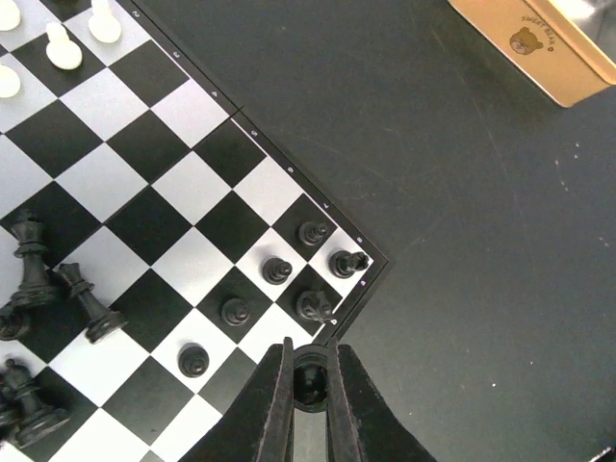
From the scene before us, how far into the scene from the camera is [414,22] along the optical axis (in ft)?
1.055

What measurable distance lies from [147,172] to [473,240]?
243mm

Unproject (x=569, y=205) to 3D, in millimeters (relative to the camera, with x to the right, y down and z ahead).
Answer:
(245, -27, 352)

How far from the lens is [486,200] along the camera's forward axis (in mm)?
315

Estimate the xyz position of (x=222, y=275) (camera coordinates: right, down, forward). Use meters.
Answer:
(-0.049, 0.023, 0.211)

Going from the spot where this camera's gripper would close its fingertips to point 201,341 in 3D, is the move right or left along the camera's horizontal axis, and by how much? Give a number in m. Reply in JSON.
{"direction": "left", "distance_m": 0.058}

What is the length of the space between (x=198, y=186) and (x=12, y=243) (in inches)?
3.63

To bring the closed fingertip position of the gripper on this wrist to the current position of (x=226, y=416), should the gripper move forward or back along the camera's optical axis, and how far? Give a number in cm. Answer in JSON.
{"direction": "back", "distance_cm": 3.7}

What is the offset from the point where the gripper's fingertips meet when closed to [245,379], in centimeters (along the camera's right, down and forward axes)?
(-3.5, 4.7, 11.0)

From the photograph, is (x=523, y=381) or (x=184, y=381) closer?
(x=184, y=381)

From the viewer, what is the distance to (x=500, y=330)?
29.6 centimetres

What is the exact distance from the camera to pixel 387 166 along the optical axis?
11.18 inches

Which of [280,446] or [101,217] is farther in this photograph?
[101,217]

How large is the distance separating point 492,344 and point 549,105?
245 mm

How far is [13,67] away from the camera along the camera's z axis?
0.191 metres

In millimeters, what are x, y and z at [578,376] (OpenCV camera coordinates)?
(229, 122, 318)

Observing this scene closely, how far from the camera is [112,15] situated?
20.5cm

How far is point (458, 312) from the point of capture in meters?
0.284

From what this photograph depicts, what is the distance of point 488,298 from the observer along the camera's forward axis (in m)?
0.297

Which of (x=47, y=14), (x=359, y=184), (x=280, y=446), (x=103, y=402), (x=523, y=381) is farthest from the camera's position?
(x=523, y=381)

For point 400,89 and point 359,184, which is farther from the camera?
point 400,89

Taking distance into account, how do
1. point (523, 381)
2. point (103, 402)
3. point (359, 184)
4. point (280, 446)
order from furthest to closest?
point (523, 381) → point (359, 184) → point (103, 402) → point (280, 446)

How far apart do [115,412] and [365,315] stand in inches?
6.08

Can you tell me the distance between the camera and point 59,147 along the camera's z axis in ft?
0.630

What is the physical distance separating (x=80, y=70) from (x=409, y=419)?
293 millimetres

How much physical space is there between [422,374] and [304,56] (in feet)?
0.800

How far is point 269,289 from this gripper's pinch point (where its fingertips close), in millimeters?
126
